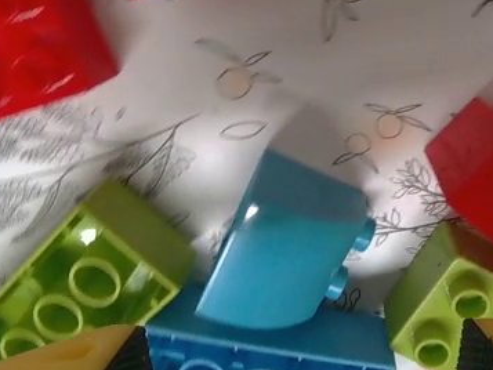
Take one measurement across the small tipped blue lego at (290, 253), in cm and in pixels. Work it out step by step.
True size ≈ 4.0 cm
Opposite edges: (257, 329), (326, 175)
Apparent size = √((326 - 257)² + (329 - 175)²) = 169 px
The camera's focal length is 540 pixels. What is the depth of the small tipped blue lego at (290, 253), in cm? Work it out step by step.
Depth = focal length · true size / apparent size = 540 · 4.0 / 169 = 12.8 cm
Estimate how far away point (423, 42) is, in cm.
12.9
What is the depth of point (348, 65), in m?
0.132
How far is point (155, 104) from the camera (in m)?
0.139
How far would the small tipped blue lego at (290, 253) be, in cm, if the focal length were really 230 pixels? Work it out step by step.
Depth = focal length · true size / apparent size = 230 · 4.0 / 169 = 5.4 cm
